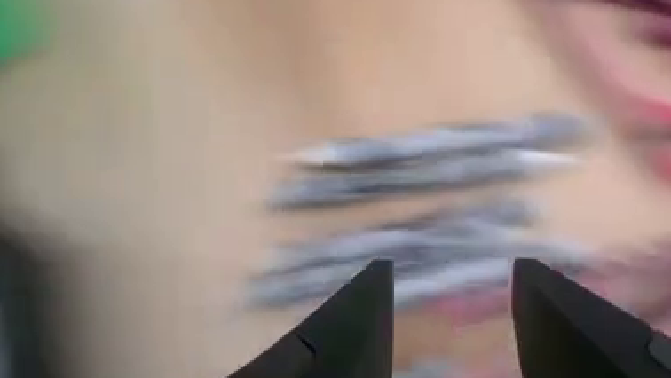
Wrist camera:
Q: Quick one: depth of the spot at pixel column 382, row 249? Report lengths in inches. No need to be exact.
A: Close to 7 in.
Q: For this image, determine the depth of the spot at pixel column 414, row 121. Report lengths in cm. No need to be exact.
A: 19 cm.
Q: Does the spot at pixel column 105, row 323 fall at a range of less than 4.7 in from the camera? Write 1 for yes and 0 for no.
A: 0
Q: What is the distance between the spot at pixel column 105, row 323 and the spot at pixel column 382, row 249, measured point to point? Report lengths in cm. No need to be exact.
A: Looks like 9 cm.
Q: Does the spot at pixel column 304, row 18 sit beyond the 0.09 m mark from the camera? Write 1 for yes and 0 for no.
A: 1
